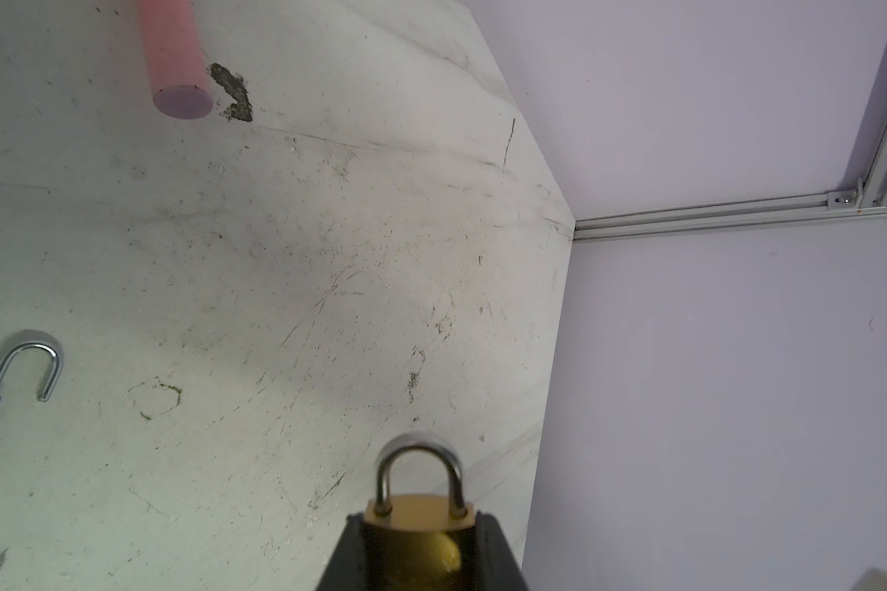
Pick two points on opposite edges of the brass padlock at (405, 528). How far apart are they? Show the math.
True size ≈ 2.4 cm
Edge pixels: (363, 527), (473, 530)
Size in pixels = sqrt((473 - 363)^2 + (530 - 527)^2) = 110 px
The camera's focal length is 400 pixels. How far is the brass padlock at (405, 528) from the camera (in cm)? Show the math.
Distance from the camera = focal length * true size / size in pixels = 400 * 2.4 / 110 = 8.7 cm
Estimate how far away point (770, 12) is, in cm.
39.6
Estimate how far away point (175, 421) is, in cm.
22.1
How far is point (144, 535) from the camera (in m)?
0.210
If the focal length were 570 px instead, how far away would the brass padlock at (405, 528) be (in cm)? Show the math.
Distance from the camera = focal length * true size / size in pixels = 570 * 2.4 / 110 = 12.4 cm
